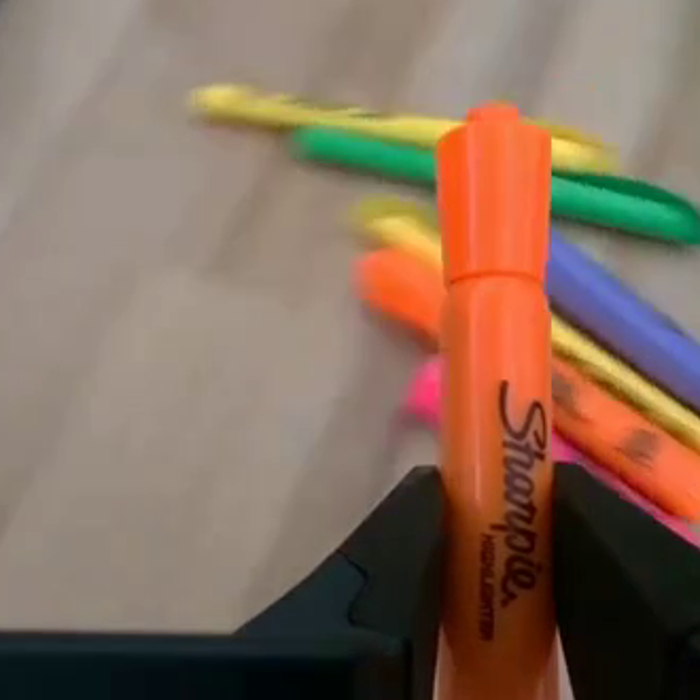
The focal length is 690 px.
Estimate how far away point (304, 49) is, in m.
0.233
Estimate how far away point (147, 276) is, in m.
0.205
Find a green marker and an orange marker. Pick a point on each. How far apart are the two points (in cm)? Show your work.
Green marker: at (616, 202), depth ~ 21.9 cm
Orange marker: at (493, 155), depth ~ 9.7 cm
Offset in the image plane ~ 5.7 cm
Depth offset = 21.9 - 9.7 = 12.2 cm
Distance = sqrt(offset in the image plane**2 + depth offset**2) = sqrt(5.7**2 + 12.2**2) = 13.5 cm
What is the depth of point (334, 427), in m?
0.198
